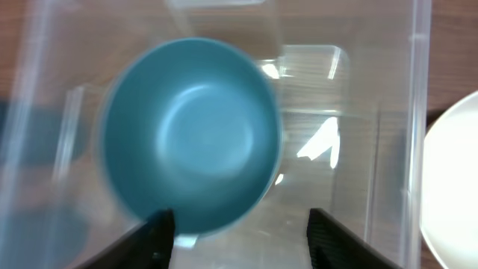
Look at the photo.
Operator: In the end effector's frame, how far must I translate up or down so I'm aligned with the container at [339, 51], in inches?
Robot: Move 1.7 inches up.
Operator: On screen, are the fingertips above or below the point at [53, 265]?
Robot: The fingertips appear above the point at [53, 265] in the picture.
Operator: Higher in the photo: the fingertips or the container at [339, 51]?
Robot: The container at [339, 51] is higher in the photo.
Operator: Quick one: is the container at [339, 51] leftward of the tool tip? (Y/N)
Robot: N
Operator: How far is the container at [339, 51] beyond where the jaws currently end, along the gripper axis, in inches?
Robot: Estimated 8.2 inches.
